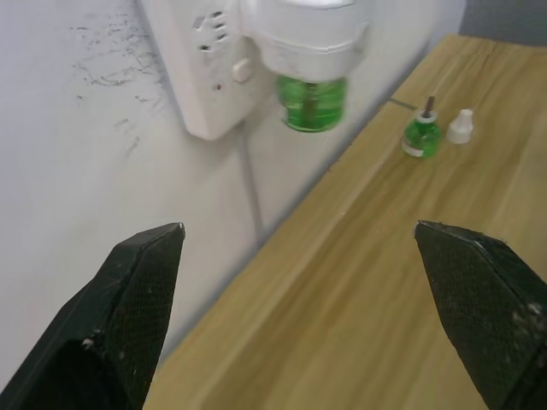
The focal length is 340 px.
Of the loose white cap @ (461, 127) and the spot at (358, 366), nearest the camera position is the spot at (358, 366).
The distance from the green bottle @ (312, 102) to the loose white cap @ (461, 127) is 0.294 meters.
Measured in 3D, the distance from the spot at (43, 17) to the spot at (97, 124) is 0.053 meters.
